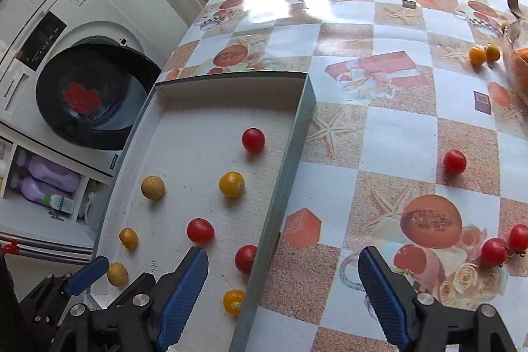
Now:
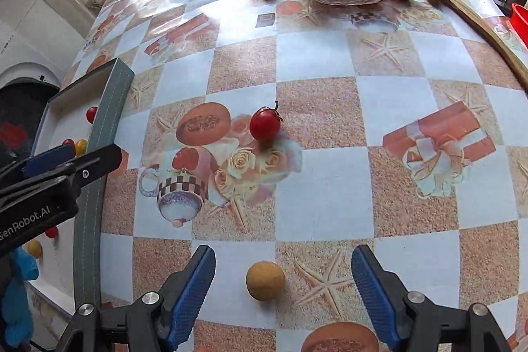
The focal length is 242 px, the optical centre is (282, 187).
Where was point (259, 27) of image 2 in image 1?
[478, 111]
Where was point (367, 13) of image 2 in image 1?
out of view
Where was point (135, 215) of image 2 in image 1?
[327, 304]
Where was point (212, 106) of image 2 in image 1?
[444, 203]
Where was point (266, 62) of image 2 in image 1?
[491, 166]
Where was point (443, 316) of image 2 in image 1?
on the gripper
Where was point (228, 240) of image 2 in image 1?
hidden
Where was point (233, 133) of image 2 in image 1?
[462, 244]
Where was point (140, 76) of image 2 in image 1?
[327, 107]
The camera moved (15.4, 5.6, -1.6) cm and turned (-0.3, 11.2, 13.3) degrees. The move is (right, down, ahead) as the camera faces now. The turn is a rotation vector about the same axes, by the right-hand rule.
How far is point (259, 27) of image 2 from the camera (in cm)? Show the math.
In image 1: (478, 111)
Lens distortion: too large to triangulate
Estimated depth ≈ 21.1 cm
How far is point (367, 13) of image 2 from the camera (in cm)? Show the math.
In image 1: out of view, so can't triangulate
Estimated depth ≈ 19.2 cm
